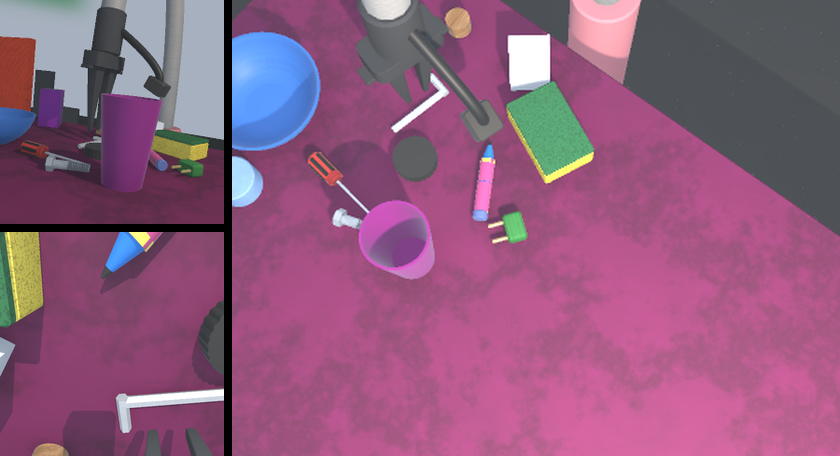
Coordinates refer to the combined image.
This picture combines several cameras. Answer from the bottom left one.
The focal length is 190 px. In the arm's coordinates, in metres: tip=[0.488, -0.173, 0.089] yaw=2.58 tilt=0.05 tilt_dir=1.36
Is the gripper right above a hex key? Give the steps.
Hex key: pixel (164, 400)
Going straight down, the gripper lands at: (164, 402)
Gap right in the picture ≈ -0.001 m
Gap up in the picture ≈ 0.010 m
Picture right, in the arm's axes = (cos(yaw), sin(yaw)) = (cos(2.58), sin(2.58)) = (-0.846, 0.533)
Picture up, in the arm's axes = (-sin(yaw), cos(yaw)) = (-0.533, -0.846)
Move = gap right · picture right + gap up · picture up = -0.001 · (-0.846, 0.533) + 0.010 · (-0.533, -0.846) = (-0.004, -0.009) m
Target = tip + move = (0.488, -0.173) + (-0.004, -0.009) = (0.484, -0.182) m
Length of the move = √((-0.004)² + (-0.009)²) = 0.010 m
Lined up (within 0.02 m)? 0.010 < 0.02, so yes
